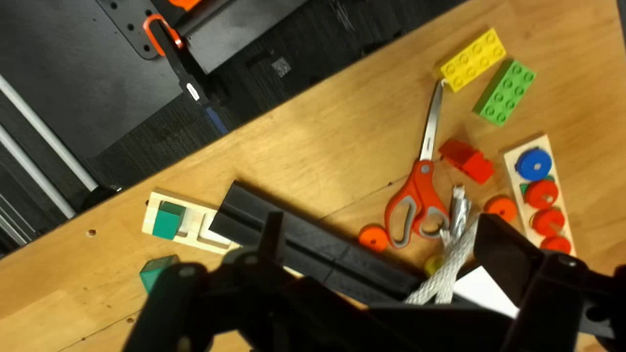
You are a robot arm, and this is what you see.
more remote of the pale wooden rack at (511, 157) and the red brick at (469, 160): pale wooden rack
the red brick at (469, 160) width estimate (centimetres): 2.7
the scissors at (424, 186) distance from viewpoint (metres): 0.427
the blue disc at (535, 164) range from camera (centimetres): 41.5
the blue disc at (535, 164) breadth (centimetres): 3.9
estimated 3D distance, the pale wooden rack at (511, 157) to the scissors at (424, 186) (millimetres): 106
